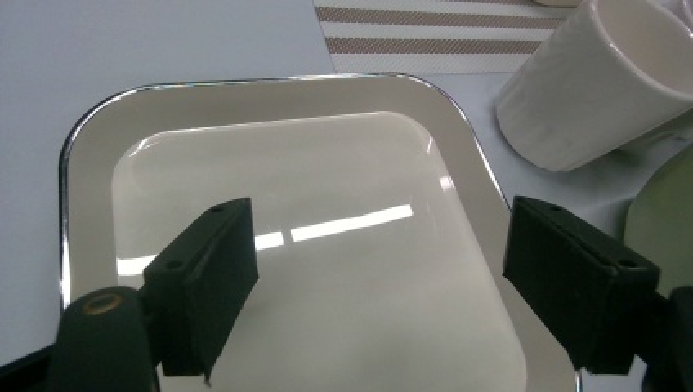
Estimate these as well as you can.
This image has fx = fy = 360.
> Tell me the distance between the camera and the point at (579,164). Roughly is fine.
It's 7 in away.
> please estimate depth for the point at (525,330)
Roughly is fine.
That's 6 in.
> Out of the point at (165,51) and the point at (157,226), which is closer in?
It's the point at (157,226).
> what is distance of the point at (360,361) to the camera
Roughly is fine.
5 in or so.
